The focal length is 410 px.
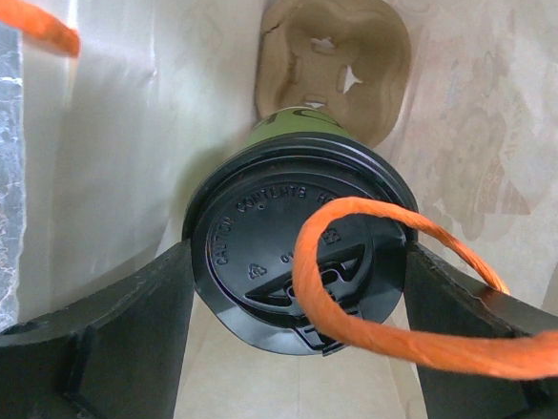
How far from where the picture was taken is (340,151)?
0.437ft

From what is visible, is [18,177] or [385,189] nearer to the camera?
[385,189]

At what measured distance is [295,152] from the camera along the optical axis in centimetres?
13.5

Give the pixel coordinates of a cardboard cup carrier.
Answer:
(331, 49)

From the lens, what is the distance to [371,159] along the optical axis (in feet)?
0.441

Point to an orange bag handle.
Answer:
(436, 346)

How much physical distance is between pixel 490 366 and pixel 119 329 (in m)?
0.071

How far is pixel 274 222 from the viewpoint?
140 millimetres

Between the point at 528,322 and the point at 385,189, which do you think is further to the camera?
the point at 385,189

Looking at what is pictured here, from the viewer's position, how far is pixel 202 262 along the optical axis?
0.146m

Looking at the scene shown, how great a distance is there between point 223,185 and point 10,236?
0.611 ft

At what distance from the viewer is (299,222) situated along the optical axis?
0.139m

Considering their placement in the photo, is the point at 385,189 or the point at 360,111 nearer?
the point at 385,189

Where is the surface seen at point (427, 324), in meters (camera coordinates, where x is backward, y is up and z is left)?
(-0.115, -0.033, -0.042)

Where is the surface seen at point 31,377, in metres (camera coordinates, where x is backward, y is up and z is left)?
(-0.059, -0.023, 0.034)

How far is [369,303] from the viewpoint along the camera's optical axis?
0.147 metres

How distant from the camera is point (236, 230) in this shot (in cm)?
14.1

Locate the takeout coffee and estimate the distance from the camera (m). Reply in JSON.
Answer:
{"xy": [284, 250], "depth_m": 0.144}
